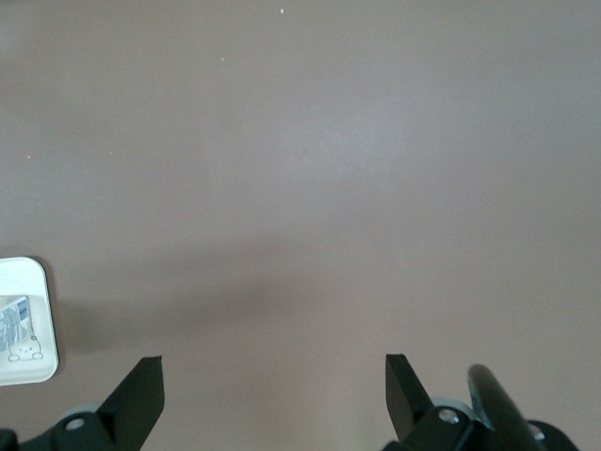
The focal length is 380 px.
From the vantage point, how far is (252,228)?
0.635 metres

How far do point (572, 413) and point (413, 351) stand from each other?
31.3 cm

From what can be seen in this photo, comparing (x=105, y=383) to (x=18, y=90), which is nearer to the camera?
(x=18, y=90)

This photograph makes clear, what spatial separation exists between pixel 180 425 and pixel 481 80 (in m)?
0.785

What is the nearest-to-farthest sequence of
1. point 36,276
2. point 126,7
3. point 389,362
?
point 389,362, point 126,7, point 36,276

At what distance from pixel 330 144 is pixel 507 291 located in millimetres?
396

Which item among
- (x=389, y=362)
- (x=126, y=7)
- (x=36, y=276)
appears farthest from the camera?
(x=36, y=276)

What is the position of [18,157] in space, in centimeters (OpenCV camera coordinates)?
(-46.8, -11.2, 61.8)

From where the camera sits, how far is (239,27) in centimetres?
59.9

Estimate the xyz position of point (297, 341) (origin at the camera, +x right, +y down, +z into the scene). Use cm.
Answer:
(-0.5, 20.1, 65.7)

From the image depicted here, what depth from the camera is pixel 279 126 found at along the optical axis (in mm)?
616

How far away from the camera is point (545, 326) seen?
25.90 inches

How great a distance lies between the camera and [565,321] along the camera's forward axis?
2.156ft

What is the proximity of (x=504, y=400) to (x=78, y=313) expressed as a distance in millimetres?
698

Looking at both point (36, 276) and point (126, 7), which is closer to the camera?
point (126, 7)

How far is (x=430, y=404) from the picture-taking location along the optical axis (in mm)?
114

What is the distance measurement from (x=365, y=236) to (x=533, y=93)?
360 mm

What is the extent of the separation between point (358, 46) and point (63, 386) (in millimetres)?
771

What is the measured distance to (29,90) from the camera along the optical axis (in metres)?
0.607

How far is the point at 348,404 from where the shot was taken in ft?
2.200

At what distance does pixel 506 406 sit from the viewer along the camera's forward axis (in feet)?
0.387

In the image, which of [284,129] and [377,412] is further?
[377,412]

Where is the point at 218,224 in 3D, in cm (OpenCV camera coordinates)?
(-13.7, -0.2, 63.3)
